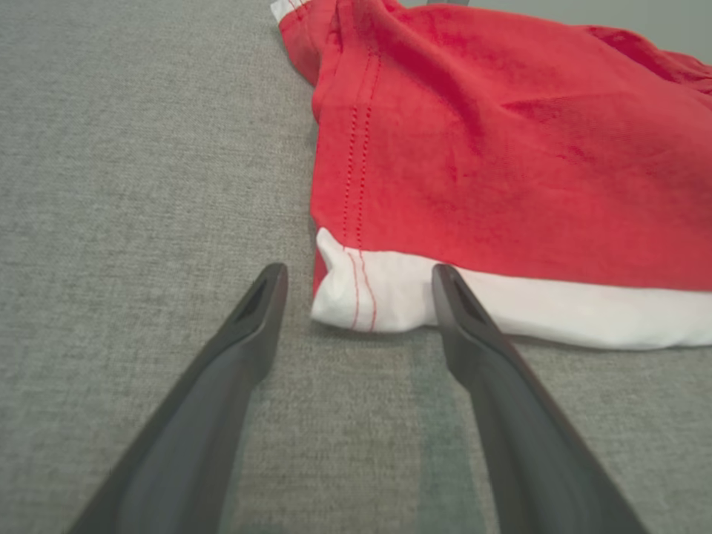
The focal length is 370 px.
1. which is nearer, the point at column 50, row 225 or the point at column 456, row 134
the point at column 50, row 225
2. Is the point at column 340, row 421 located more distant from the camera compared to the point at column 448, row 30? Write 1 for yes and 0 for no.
0
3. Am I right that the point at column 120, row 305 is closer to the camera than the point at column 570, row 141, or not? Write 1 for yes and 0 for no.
1
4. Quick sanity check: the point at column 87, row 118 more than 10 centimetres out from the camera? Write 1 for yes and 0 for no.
1
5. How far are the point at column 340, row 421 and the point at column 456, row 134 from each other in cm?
about 11.2 centimetres
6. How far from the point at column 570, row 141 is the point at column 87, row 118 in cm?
about 18.6 centimetres
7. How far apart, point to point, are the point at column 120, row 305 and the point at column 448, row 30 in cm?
about 17.6 centimetres
